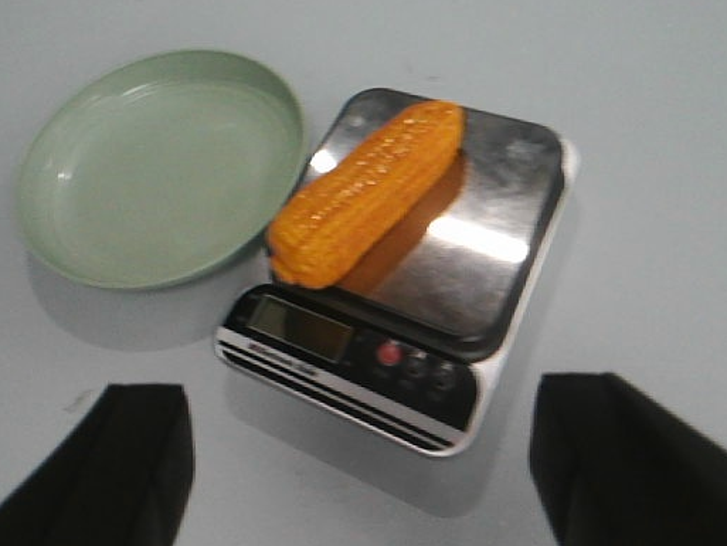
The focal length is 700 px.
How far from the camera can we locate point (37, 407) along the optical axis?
401 millimetres

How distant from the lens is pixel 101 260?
0.43 m

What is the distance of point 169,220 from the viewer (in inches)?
17.50

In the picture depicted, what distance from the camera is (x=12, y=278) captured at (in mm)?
451

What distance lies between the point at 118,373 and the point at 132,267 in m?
0.07

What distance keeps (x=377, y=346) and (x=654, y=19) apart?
1.022 ft

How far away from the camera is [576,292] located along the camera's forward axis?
38.6 centimetres

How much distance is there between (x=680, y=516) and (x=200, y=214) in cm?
39.2

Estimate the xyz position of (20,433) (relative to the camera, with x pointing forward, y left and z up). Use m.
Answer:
(0.394, 0.192, -0.089)

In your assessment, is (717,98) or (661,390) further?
(717,98)

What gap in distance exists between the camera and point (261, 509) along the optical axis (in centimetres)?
35.3

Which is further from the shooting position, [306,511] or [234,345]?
[234,345]

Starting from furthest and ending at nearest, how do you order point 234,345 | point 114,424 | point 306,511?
point 234,345 > point 306,511 > point 114,424

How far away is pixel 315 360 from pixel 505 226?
0.12 meters

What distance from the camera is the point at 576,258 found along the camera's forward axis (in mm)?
397

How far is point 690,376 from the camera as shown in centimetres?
35.5

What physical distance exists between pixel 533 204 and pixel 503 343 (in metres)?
0.08

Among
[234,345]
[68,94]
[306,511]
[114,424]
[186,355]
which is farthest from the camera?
[68,94]

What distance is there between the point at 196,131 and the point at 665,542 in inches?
17.56

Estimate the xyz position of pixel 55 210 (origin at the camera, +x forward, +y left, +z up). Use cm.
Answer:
(45.8, 20.4, 4.1)

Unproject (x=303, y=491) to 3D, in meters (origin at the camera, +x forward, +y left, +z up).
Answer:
(0.355, 0.030, -0.109)

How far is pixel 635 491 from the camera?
88 mm

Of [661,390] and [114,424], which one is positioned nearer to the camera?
[114,424]
